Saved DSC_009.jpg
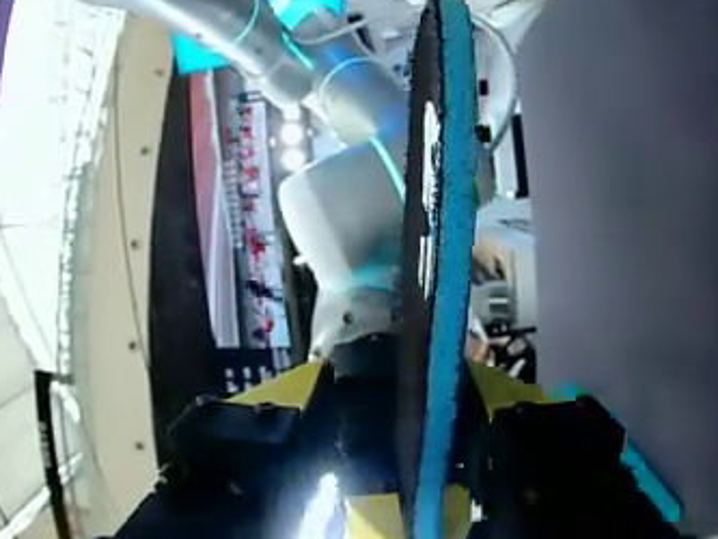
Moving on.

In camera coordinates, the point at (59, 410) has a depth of 5.2 m.
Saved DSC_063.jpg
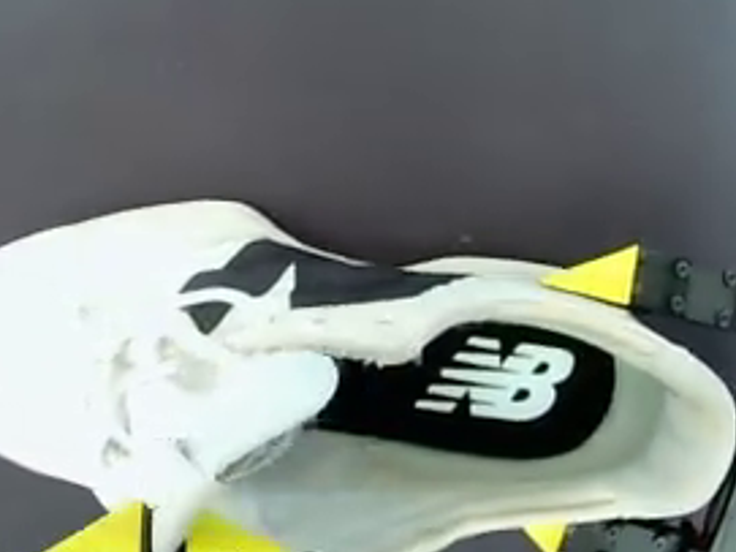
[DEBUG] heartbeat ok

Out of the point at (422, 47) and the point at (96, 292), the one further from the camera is the point at (422, 47).
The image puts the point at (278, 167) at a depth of 0.2 m.
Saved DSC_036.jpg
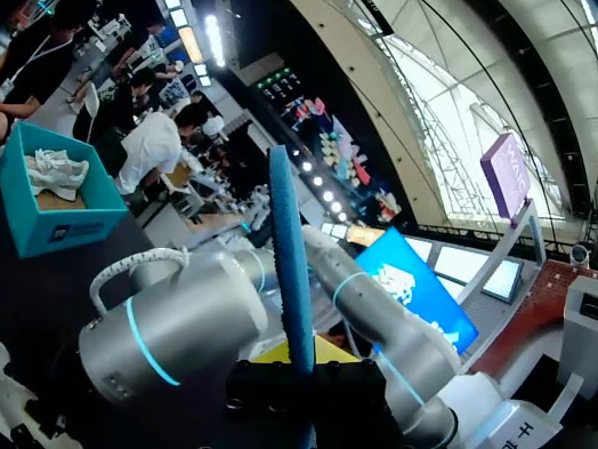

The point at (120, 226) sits 0.7 m from the camera.
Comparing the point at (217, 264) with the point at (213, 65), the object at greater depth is the point at (213, 65).
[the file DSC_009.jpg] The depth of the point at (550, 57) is 0.6 m.
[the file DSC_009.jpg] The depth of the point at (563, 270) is 0.8 m.
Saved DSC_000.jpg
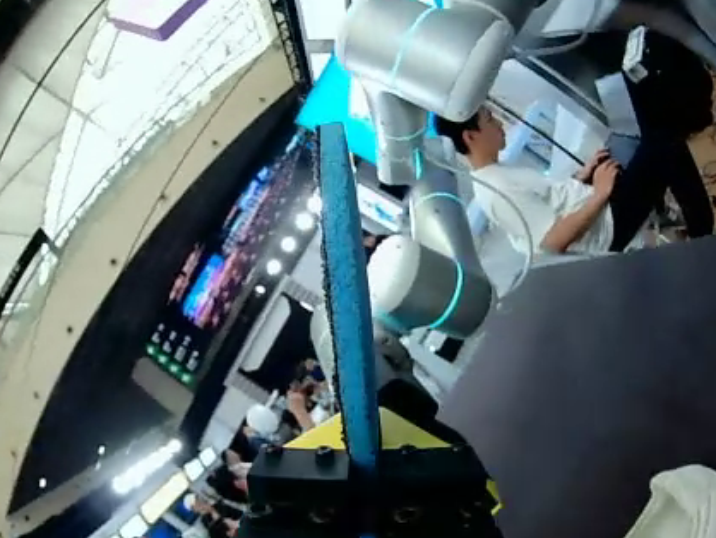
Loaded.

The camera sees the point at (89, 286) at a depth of 5.1 m.
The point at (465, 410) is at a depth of 0.8 m.
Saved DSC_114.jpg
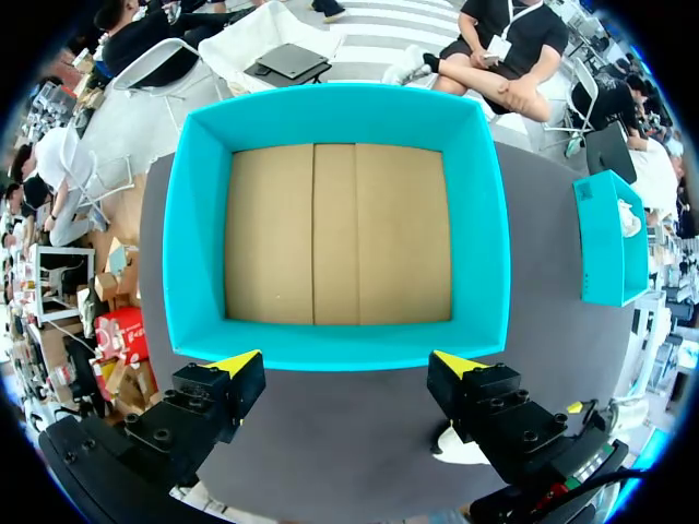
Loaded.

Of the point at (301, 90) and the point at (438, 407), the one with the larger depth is the point at (438, 407).
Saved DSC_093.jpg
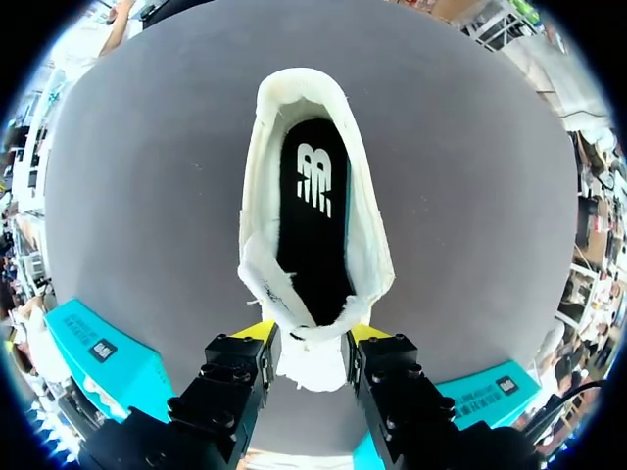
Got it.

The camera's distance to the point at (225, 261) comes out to 0.2 m.
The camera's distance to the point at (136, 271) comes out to 0.2 m.
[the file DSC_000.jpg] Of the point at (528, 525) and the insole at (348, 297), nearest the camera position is the insole at (348, 297).
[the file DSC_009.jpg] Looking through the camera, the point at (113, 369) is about 5.7 m away.
